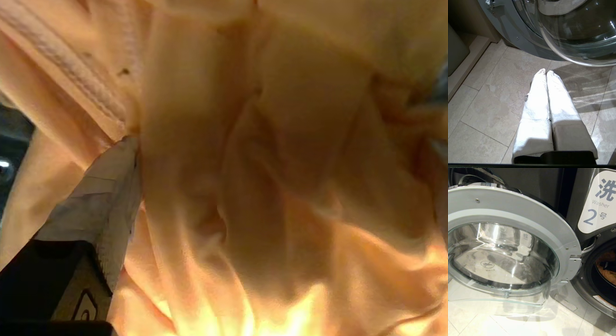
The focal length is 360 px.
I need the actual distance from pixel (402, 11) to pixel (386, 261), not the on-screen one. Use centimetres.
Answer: approx 9.1 centimeters
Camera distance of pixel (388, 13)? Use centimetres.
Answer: Maybe 12.5 centimeters.
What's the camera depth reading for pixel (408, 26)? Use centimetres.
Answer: The camera is 12.6 centimeters from pixel (408, 26).
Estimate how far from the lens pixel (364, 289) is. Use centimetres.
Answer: It's about 13.1 centimeters away.
